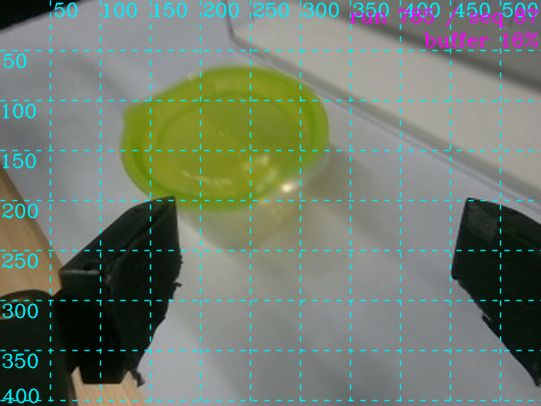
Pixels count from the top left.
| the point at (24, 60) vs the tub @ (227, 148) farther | point at (24, 60) |
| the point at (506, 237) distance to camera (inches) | 3.0 |
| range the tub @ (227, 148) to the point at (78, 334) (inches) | 5.4 |
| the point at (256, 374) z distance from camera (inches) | 6.8 |
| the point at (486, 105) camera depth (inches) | 9.8 |
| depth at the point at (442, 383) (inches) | 6.4 |
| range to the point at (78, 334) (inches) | 2.6 |
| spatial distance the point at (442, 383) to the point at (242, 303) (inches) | 4.0 |
